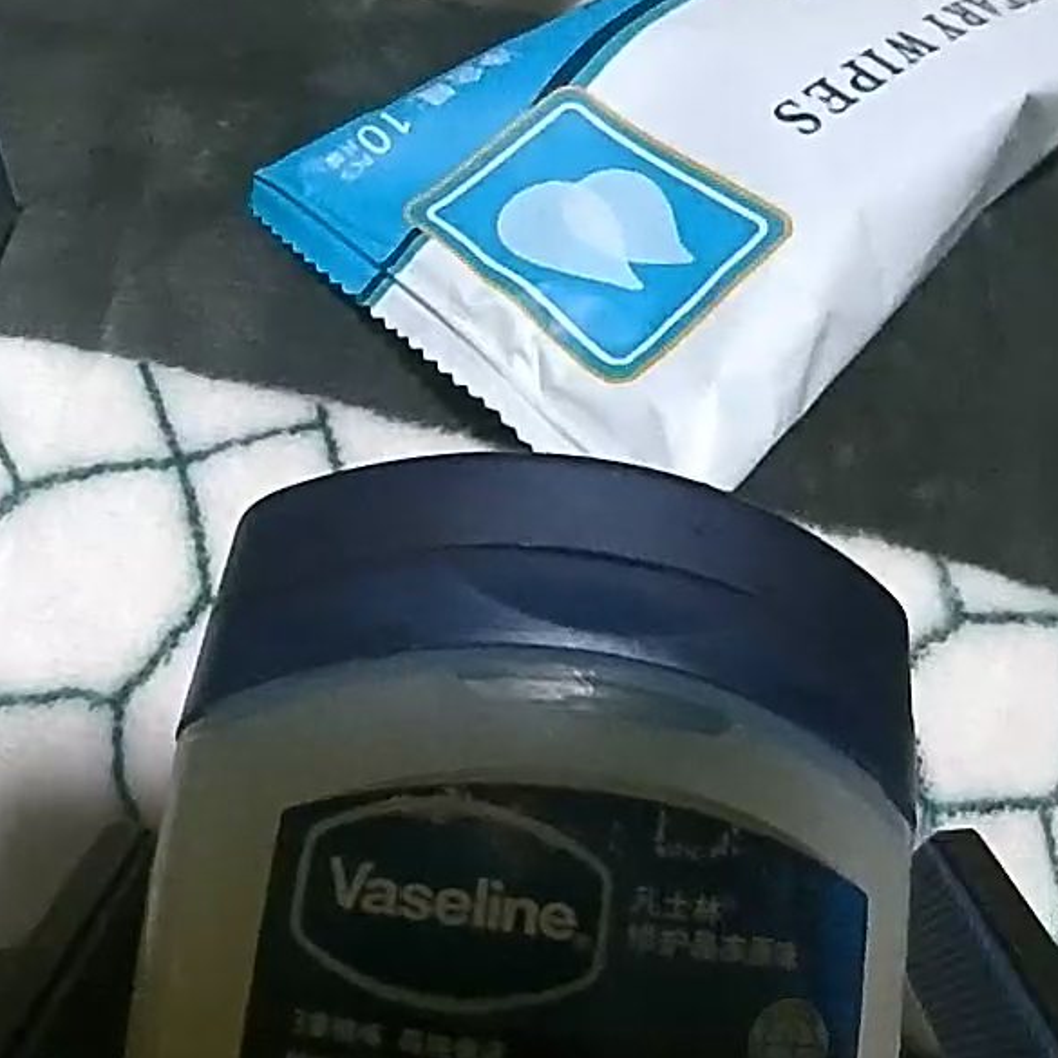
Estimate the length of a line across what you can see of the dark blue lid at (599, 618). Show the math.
Real size ≈ 6.2 cm
Endpoints: (225, 571), (907, 657)
Size in the image = sqrt((907 - 225)^2 + (657 - 571)^2) = 687 px
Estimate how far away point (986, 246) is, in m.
0.177
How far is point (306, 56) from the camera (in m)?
0.174
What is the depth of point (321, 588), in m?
0.090
